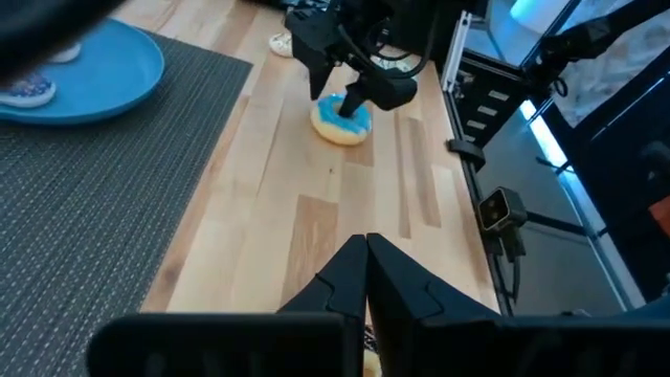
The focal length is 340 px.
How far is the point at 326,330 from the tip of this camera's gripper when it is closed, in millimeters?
76

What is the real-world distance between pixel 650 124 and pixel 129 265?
2.481m

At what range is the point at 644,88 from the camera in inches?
74.74

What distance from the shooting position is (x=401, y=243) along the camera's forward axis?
0.380 m

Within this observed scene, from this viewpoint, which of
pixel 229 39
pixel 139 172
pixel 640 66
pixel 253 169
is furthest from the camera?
pixel 640 66

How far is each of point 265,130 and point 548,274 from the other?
5.628 ft

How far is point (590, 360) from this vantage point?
3.6cm

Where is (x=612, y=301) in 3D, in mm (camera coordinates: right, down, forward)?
(1363, 541, 1659)

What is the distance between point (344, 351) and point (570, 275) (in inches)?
80.94

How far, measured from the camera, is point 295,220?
356 millimetres

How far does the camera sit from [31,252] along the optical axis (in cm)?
25.8

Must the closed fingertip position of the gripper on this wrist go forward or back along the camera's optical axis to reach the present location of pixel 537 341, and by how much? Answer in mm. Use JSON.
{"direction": "back", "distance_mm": 74}

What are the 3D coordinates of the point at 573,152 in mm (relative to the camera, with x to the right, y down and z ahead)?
(1582, -265, 2255)

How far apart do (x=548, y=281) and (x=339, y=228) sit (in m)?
1.642

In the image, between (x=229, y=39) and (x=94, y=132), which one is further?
(x=229, y=39)

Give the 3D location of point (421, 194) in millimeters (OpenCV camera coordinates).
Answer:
(109, 3, 441)

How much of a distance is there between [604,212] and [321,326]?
2513 mm

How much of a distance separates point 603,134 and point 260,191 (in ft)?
8.054

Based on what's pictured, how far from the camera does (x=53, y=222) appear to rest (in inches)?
10.90

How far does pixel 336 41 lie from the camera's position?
1.217 feet

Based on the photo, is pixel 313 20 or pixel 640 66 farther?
pixel 640 66

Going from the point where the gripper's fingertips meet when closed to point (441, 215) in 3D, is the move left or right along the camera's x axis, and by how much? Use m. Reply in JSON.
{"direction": "right", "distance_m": 0.121}

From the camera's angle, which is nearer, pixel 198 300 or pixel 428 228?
pixel 198 300

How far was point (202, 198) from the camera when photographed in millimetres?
337

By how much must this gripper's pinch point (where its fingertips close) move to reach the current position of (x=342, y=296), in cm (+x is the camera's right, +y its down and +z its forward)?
(-0.9, 0.1, -4.4)

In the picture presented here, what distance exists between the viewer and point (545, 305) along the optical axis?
150.7 centimetres

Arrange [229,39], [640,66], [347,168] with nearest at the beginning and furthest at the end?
[347,168], [229,39], [640,66]
